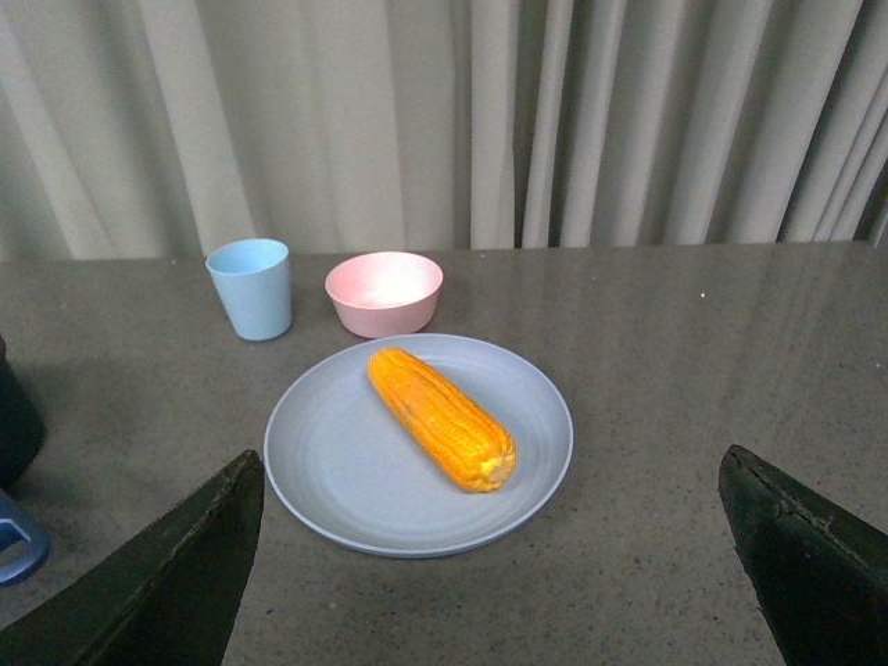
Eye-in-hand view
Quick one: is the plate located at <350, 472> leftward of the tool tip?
Yes.

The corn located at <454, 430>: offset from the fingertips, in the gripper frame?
Move 0.2 cm left, 17.3 cm down and 21.9 cm forward.

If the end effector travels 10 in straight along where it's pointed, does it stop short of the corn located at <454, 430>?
No.

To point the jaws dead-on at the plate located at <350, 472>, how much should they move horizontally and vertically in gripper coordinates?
Go 7.7 cm left and 21.4 cm down.

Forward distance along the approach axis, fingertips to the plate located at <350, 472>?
Close to 22.2 cm.

